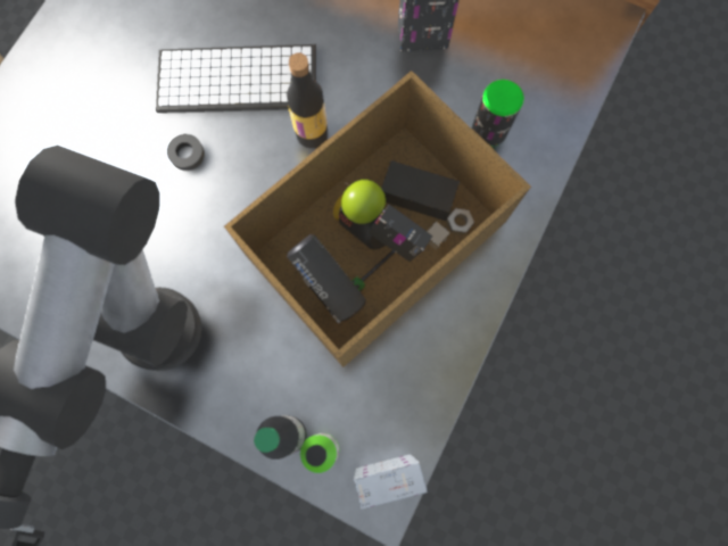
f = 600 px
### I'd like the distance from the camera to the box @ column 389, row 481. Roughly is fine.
0.80 m or so.

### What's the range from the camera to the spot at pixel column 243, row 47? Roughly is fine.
1.13 m.

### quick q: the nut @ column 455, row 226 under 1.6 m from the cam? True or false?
true

